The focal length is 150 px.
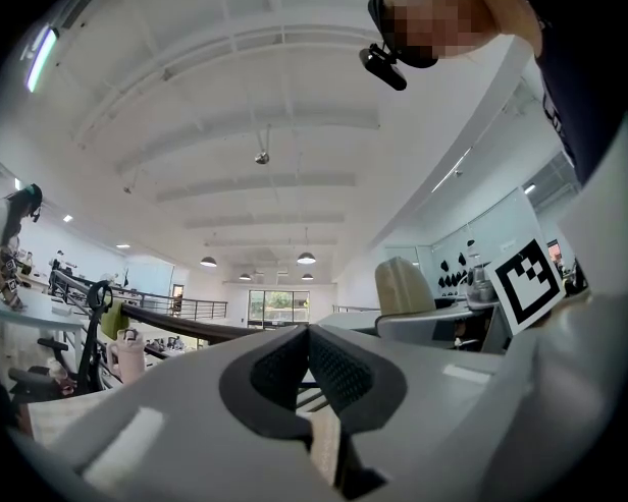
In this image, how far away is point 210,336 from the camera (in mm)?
566

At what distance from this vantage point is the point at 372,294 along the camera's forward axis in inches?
128.41

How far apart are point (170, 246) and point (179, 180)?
2465 mm

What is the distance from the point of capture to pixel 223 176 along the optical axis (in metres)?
3.037

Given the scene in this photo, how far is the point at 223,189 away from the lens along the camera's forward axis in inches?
128.10

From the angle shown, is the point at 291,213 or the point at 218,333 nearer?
the point at 218,333

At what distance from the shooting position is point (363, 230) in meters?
3.211

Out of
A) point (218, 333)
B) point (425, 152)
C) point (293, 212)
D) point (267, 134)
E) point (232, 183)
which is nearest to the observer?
point (218, 333)

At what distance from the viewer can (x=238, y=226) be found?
15.278ft

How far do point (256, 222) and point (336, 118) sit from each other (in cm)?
356.4

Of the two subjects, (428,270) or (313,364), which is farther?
(428,270)

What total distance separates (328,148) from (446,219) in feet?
9.965

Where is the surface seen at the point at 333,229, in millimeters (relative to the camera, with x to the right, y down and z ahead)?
(661, -714, 5058)

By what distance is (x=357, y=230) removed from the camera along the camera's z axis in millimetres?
3650

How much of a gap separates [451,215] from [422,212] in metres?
0.696

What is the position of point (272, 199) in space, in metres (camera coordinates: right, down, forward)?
(-1.070, -1.360, 3.808)

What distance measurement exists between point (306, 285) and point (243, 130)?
6082mm

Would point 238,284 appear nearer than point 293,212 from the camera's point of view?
No

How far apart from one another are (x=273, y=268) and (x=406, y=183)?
244.70 inches

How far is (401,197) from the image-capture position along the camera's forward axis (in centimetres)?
172.3

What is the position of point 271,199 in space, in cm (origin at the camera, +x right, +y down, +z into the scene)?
(-109.8, -136.1, 380.8)

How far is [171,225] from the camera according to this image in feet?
13.364

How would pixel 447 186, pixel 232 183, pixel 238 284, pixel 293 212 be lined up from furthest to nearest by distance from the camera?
1. pixel 238 284
2. pixel 293 212
3. pixel 232 183
4. pixel 447 186
